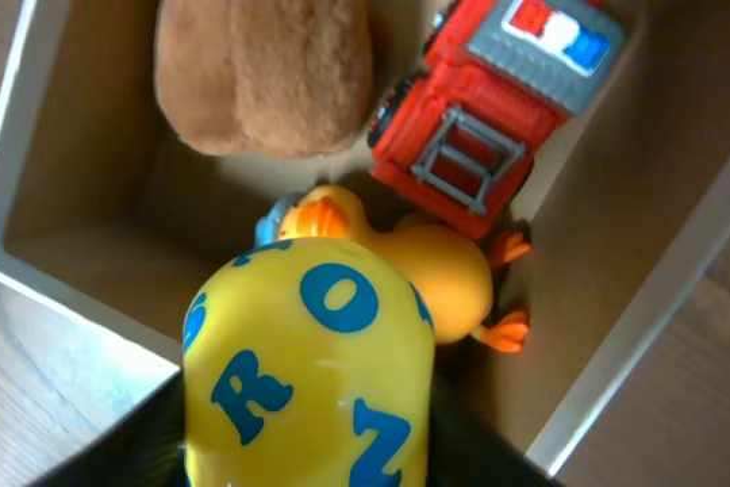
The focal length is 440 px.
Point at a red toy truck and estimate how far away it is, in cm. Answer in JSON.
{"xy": [518, 53], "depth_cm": 12.8}
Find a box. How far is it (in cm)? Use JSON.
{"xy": [112, 215], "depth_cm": 20.7}
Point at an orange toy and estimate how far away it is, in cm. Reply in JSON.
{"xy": [437, 257], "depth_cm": 16.9}
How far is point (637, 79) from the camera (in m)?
0.166
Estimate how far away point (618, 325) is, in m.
0.116
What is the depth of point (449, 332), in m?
0.175
